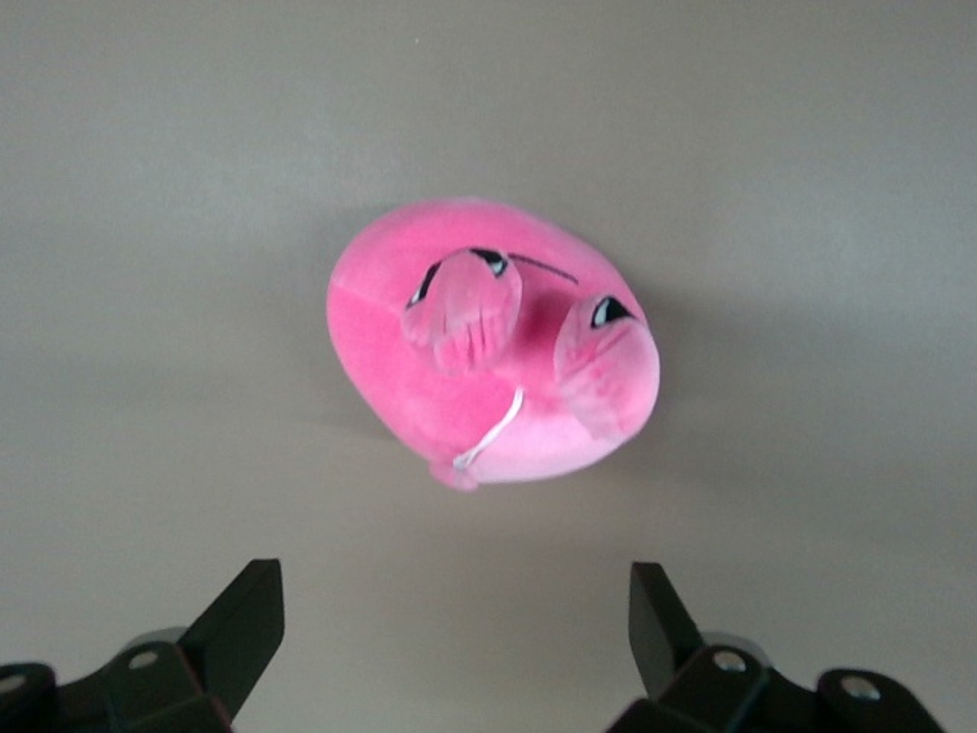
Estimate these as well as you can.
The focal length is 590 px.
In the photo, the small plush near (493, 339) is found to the right of the gripper.
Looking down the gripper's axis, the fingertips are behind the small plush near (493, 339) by 57 mm.
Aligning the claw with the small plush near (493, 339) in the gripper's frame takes 10 mm right and 70 mm up.
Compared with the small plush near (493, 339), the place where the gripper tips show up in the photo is lower.
